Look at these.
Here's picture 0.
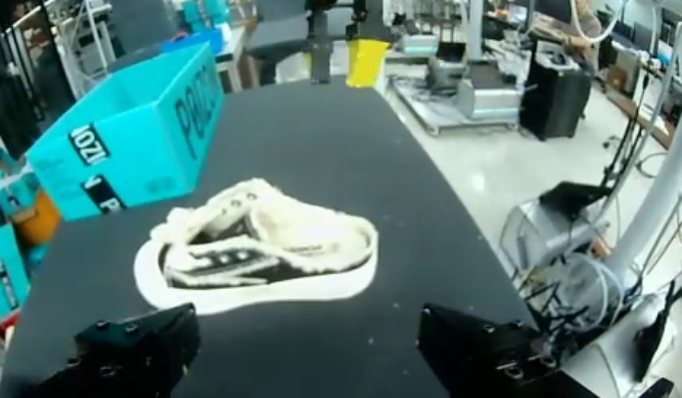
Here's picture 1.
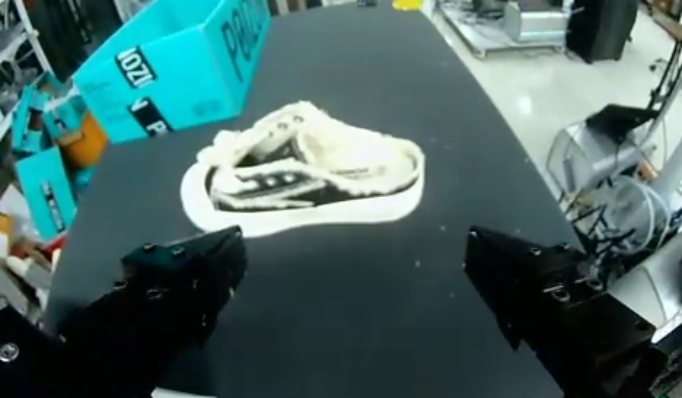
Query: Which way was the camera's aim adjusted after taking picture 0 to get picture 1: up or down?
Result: down
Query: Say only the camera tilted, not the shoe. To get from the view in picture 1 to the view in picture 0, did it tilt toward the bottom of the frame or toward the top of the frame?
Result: toward the top of the frame
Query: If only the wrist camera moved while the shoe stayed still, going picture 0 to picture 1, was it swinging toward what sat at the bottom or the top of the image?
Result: the bottom
